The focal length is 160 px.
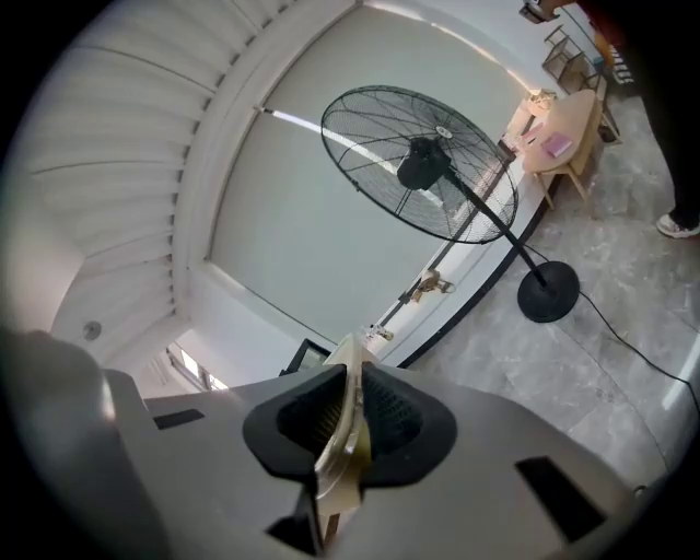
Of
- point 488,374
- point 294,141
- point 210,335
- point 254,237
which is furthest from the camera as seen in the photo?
point 210,335

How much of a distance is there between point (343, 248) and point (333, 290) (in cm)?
45.8

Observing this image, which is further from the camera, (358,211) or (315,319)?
(315,319)

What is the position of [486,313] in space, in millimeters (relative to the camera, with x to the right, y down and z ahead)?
(1056, 259, 1097)

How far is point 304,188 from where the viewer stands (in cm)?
141.1

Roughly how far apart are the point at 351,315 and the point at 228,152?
2262mm

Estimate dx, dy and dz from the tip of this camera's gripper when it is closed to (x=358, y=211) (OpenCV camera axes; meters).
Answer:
(0.056, -0.675, 1.323)

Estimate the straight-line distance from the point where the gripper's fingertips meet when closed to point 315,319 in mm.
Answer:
1892

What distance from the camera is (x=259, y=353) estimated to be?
78.05 inches

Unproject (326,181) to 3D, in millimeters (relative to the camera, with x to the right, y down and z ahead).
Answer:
(-238, -905, 1365)

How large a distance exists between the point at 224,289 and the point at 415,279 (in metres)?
2.170

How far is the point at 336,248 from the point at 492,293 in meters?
1.439

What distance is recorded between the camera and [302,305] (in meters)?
1.860

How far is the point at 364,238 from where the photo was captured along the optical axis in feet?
4.948

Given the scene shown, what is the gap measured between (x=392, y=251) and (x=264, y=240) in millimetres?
1344

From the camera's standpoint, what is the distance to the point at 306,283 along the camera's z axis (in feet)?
5.752

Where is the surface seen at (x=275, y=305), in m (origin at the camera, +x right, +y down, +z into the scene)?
(-0.955, 0.308, 1.925)

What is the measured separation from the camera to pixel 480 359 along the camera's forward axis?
0.937 meters

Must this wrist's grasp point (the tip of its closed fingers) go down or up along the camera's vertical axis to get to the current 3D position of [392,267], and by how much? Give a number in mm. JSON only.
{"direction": "up", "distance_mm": 180}

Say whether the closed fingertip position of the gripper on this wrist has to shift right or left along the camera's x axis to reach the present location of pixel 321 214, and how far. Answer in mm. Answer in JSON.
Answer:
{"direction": "left", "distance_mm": 290}

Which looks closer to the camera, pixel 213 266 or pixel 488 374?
pixel 488 374

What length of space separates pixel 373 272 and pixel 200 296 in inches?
92.91

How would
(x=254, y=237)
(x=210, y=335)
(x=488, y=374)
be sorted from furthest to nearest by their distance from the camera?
(x=210, y=335), (x=254, y=237), (x=488, y=374)

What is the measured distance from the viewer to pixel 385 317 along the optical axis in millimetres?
1753

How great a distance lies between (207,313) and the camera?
192.2 centimetres

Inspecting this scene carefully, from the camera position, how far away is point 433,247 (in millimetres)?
1443
